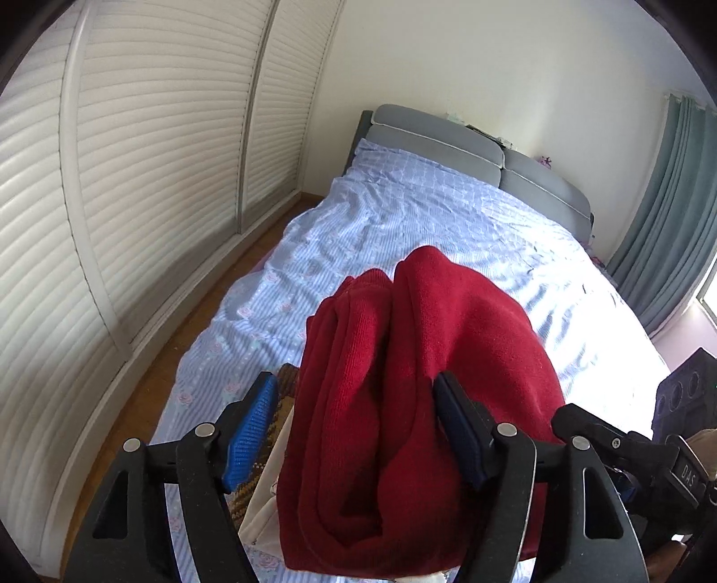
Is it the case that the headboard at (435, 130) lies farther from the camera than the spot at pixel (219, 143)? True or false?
true

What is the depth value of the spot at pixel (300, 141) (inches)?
approximately 68.7 in

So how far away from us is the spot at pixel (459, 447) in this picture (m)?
approximately 0.078 m

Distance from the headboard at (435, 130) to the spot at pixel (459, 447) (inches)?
approximately 72.5 in

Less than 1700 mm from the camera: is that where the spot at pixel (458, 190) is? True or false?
true

